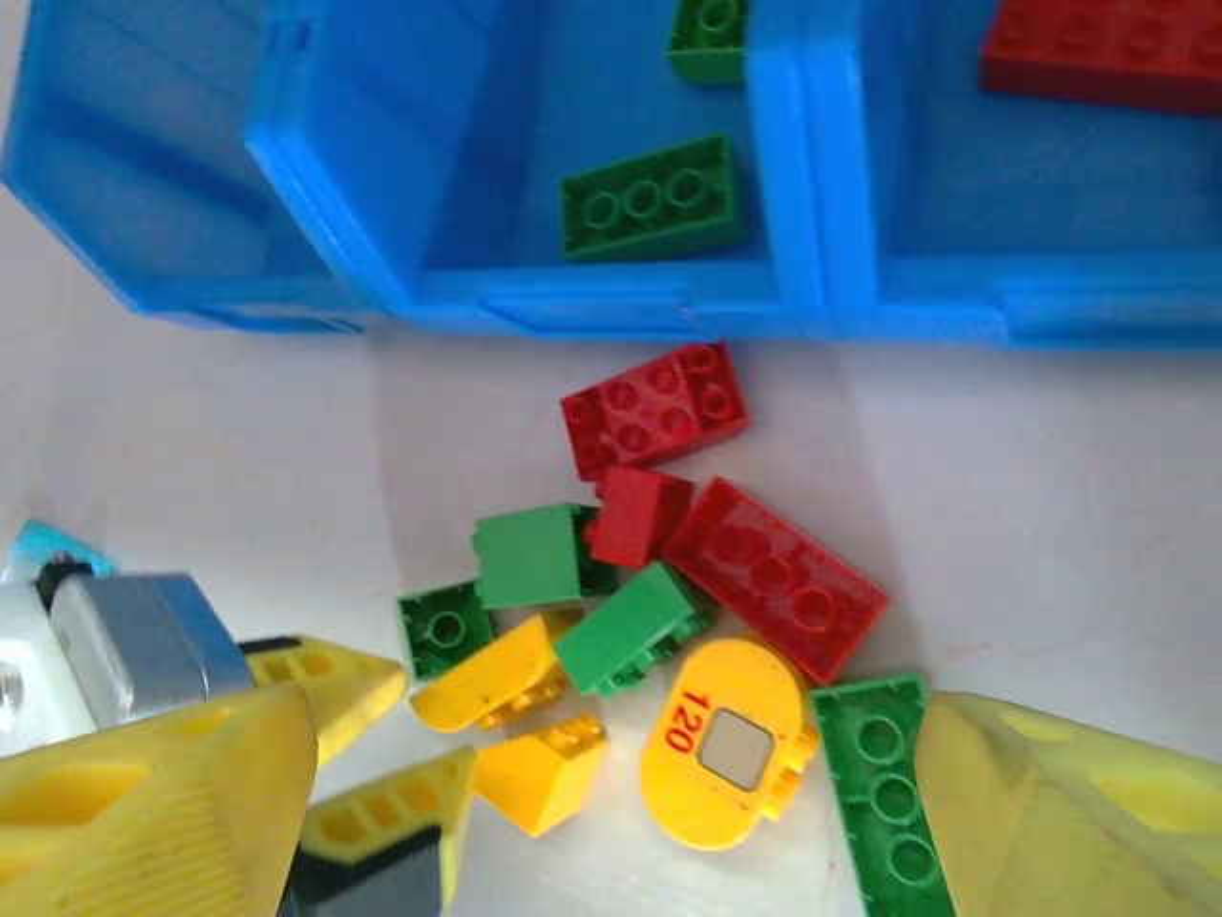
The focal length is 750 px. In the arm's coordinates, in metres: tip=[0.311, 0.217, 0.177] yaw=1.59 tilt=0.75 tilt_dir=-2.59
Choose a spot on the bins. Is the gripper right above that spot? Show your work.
Bins: at (802, 174)
Going straight down, the gripper lands at: (820, 644)
Gap right in the picture ≈ 0.013 m (as if seen from straight overhead; perspective puts the point's pixel left of the landing spot)
Gap up in the picture ≈ 0.108 m
Picture right, in the arm's axes = (cos(yaw), sin(yaw)) = (cos(1.59), sin(1.59)) = (-0.019, 1.000)
Picture up, in the arm's axes = (-sin(yaw), cos(yaw)) = (-1.000, -0.019)
Move = gap right * picture right + gap up * picture up = 0.013 * (-0.019, 1.000) + 0.108 * (-1.000, -0.019) = (-0.108, 0.011) m
New position = tip + move = (0.311, 0.217) + (-0.108, 0.011) = (0.203, 0.228) m
Length of the move = sqrt((-0.108)^2 + 0.011^2) = 0.109 m
Lined up (within 0.02 m)? 0.109 >= 0.02, so no
